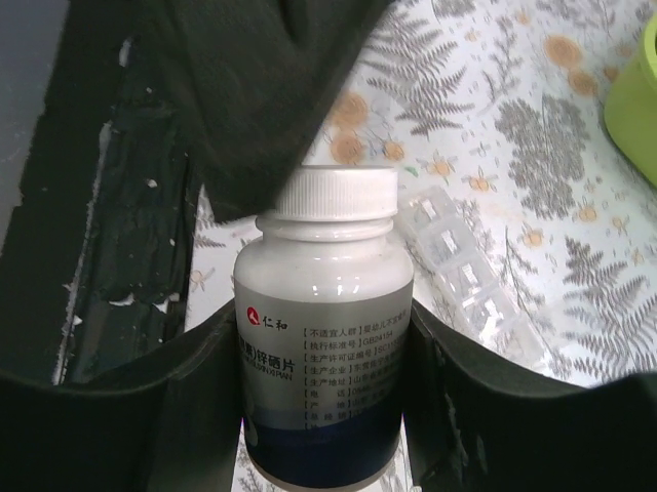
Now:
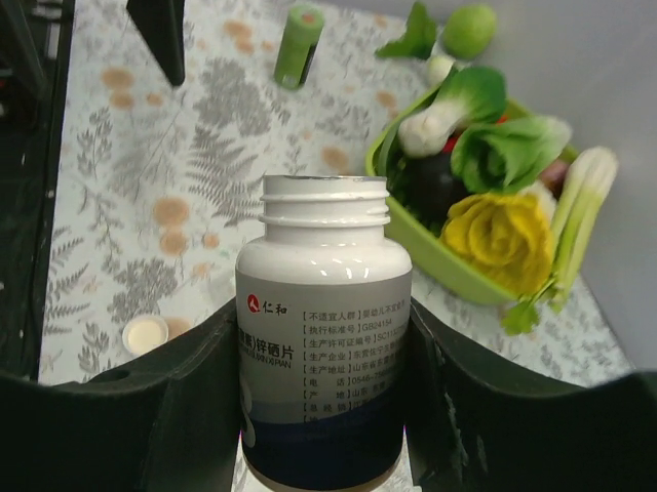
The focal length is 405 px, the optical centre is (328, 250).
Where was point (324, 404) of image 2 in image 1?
moved
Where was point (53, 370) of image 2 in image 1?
[204, 290]
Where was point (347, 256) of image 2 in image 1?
moved
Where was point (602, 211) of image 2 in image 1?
out of view
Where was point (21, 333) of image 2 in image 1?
[171, 241]
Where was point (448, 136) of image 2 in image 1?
out of view
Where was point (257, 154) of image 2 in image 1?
[455, 41]
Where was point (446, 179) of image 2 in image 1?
out of view
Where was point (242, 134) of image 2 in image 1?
[437, 14]
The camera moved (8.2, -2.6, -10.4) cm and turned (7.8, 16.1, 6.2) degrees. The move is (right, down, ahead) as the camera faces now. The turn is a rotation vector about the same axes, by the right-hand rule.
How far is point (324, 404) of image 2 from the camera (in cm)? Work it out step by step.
In image 1: it moved, so can't triangulate
Depth by eye ≈ 10.1 cm
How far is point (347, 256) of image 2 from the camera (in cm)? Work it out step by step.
In image 1: it moved, so can't triangulate
Depth by eye ≈ 9.9 cm
